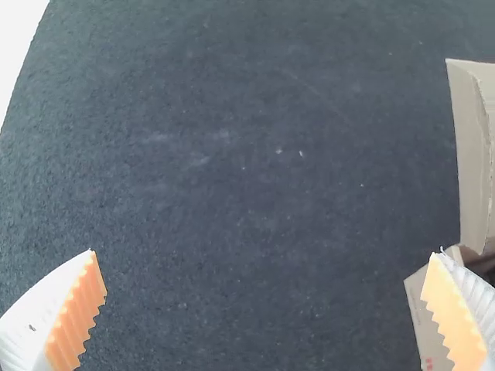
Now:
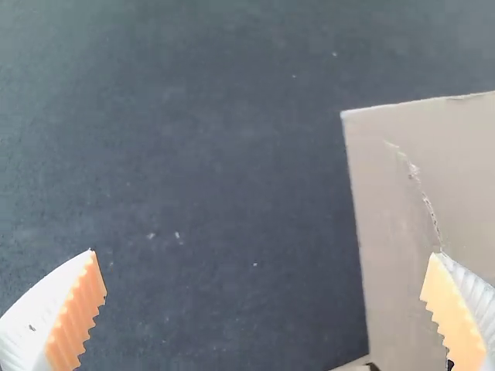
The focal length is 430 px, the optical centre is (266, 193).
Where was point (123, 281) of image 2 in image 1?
[253, 183]
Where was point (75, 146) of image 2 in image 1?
[213, 76]
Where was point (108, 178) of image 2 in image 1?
[244, 104]
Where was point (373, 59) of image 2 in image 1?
[452, 51]
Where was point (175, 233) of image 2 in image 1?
[299, 151]
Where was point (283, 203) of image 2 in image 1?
[384, 142]
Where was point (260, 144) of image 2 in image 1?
[367, 97]
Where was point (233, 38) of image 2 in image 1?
[345, 17]
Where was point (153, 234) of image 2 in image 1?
[281, 150]
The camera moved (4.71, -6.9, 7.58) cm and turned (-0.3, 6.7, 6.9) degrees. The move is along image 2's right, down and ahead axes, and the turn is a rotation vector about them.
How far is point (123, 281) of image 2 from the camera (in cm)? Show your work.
Same point in image 1: (253, 183)
Lens distortion: too large to triangulate
Depth ≈ 28.3 cm
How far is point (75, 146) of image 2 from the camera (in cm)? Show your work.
Same point in image 1: (213, 76)
Lens distortion: too large to triangulate
Depth ≈ 32.7 cm
